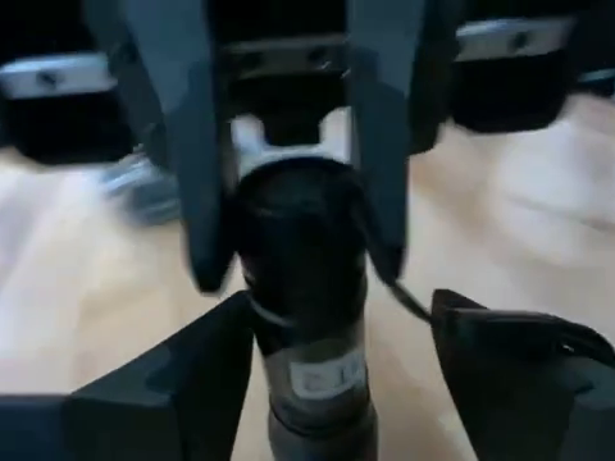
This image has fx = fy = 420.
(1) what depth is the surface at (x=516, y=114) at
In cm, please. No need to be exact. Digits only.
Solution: 15
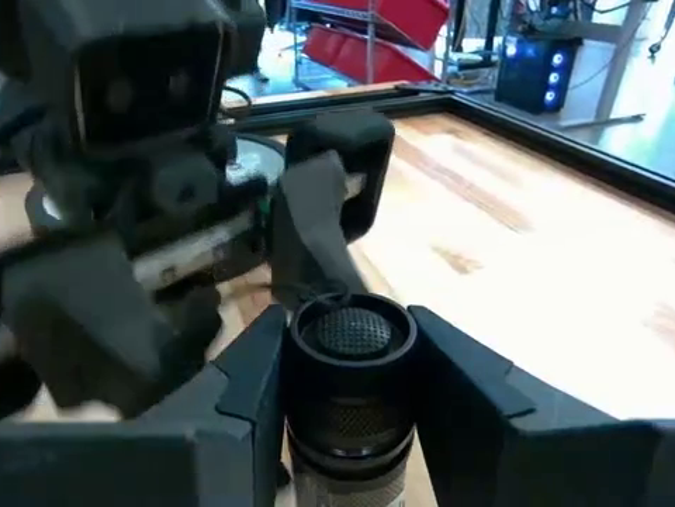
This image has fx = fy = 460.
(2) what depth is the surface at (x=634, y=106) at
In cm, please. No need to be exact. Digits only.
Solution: 299
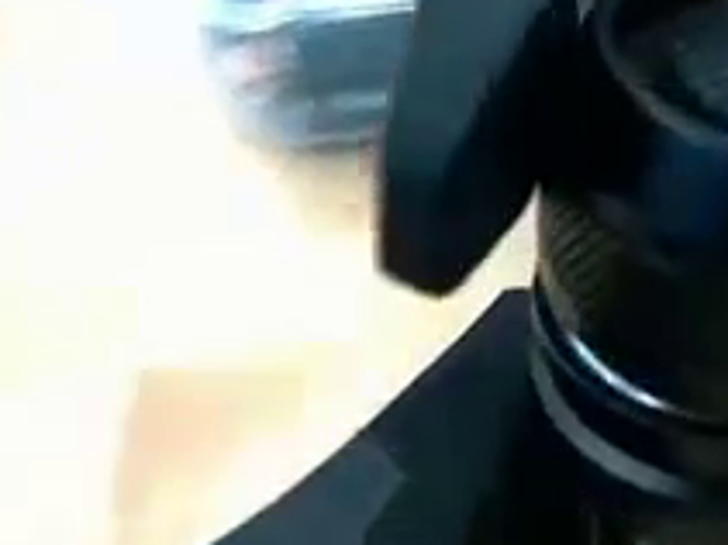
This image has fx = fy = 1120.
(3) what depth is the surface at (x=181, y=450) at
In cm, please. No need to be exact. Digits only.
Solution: 19
